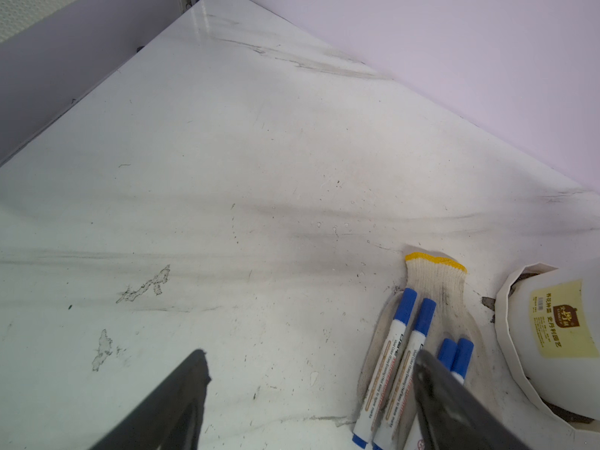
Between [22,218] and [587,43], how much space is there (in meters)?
0.616

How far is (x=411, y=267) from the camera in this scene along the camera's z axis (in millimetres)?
279

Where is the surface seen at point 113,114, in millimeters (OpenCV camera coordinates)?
(-207, -116, 294)

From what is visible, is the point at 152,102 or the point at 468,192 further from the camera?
the point at 468,192

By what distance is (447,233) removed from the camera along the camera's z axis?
0.315 m

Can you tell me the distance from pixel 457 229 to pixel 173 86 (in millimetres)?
399

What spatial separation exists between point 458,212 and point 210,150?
0.325 meters

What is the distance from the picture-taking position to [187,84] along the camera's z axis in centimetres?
32.6

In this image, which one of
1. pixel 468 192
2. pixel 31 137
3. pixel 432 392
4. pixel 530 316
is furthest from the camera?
pixel 468 192

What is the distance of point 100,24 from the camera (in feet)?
1.036

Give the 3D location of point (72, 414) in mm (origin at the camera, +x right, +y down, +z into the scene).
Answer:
(-168, 132, 199)

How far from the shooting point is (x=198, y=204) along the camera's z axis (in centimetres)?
27.3

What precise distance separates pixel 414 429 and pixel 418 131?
345 mm

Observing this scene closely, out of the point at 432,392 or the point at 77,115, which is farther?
the point at 77,115

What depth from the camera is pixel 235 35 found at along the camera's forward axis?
0.372 meters

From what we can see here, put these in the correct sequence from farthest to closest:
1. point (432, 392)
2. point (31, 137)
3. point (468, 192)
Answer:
point (468, 192) > point (31, 137) > point (432, 392)

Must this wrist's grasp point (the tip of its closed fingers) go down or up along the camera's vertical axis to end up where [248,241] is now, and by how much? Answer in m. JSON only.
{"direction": "up", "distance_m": 0.034}

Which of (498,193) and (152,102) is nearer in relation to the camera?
(152,102)

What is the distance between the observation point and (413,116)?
0.379m

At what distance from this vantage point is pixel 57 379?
0.205 m

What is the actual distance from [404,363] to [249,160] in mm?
260

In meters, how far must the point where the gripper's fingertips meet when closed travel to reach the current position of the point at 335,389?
0.169

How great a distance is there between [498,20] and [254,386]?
0.468 metres

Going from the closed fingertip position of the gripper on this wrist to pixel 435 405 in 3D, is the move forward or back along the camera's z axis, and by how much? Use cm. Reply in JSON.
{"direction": "back", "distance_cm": 1.7}

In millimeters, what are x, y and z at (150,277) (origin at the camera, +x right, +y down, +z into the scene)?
(-136, 45, 241)

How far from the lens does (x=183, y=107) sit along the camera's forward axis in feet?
1.026

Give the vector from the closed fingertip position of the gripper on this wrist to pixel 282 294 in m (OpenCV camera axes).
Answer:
(-0.022, 0.015, 0.160)
